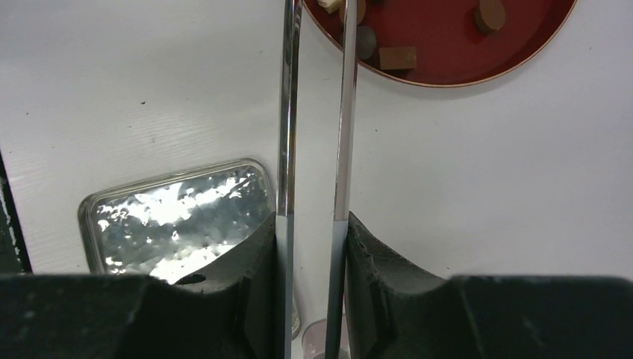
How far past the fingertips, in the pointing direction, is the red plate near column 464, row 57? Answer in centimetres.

Close to 22.5 cm.

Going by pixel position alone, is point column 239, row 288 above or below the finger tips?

Point column 239, row 288 appears below the finger tips in the picture.

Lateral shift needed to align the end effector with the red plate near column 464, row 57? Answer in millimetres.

Roughly 156 mm right.

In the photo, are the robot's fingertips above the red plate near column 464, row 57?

No.

